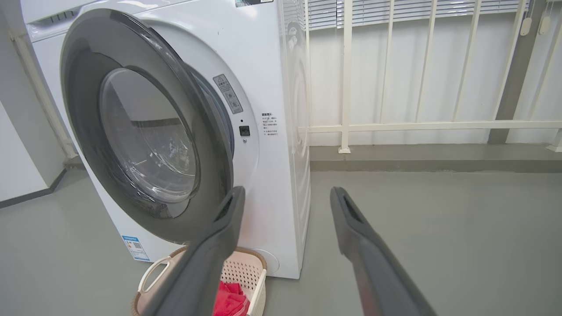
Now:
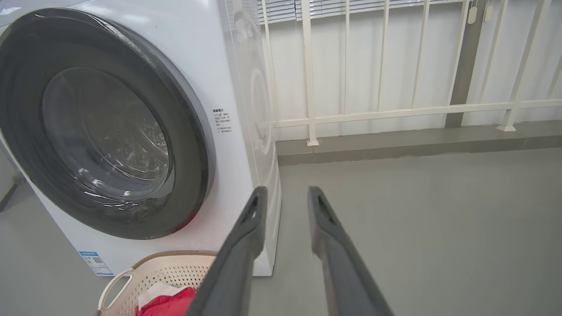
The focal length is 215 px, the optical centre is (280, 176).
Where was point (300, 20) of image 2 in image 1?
[341, 28]
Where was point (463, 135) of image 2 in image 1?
[508, 152]
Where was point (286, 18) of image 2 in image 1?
[327, 25]
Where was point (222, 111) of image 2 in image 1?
[270, 115]
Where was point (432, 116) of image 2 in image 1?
[474, 130]
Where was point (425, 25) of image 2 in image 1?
[473, 36]
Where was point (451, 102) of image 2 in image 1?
[497, 117]
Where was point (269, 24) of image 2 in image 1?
[310, 31]
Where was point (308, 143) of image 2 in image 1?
[339, 150]
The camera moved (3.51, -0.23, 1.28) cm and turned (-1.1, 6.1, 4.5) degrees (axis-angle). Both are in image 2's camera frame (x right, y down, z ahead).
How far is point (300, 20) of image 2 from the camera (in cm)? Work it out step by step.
In image 1: (341, 28)
Lens distortion: small
Corrected for the turn = (341, 28) rotated by (1.1, -6.1, -4.5) degrees = (306, 22)
Parallax in x = 306 − 300 = 6 px, too small to triangulate
Depth by eye ≈ 118.3 cm
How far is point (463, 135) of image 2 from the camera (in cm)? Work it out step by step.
In image 1: (508, 152)
Lens distortion: too large to triangulate
Depth by eye ≈ 122.0 cm
